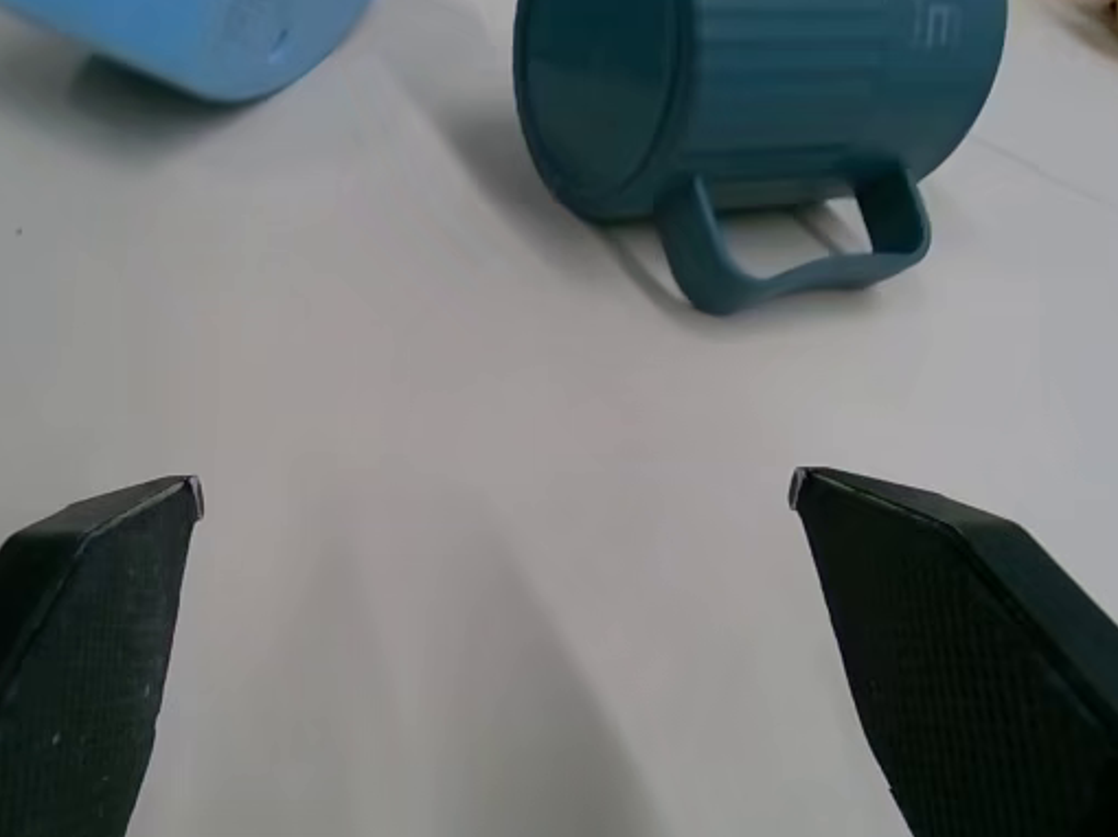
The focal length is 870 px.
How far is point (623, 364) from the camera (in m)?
0.206
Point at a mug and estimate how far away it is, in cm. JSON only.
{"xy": [709, 71], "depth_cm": 18.8}
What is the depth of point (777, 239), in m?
0.253
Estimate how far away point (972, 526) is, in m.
0.073
